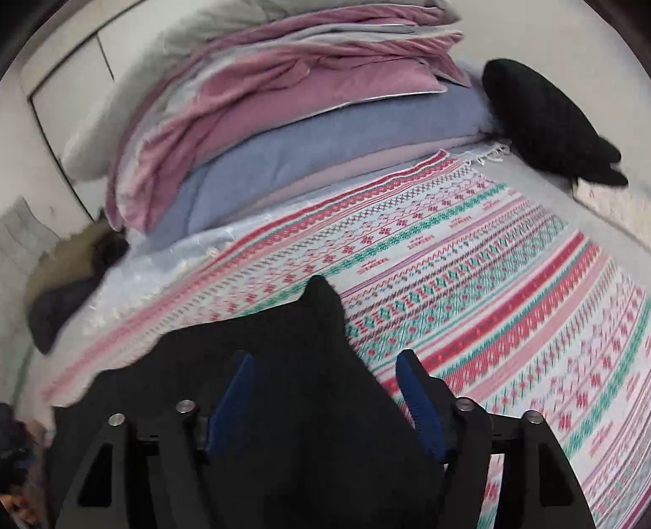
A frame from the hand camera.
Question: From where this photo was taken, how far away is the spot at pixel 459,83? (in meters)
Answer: It's roughly 0.382 meters from the lens.

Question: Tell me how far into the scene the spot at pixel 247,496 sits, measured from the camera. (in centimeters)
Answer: I'd say 13.1 centimeters.

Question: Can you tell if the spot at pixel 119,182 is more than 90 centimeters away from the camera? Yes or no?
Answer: No

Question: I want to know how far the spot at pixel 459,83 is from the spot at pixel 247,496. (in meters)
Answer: About 0.698 meters, straight-line.

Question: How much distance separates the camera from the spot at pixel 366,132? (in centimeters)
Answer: 41.2 centimeters from the camera.

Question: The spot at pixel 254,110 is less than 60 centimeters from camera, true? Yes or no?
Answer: Yes

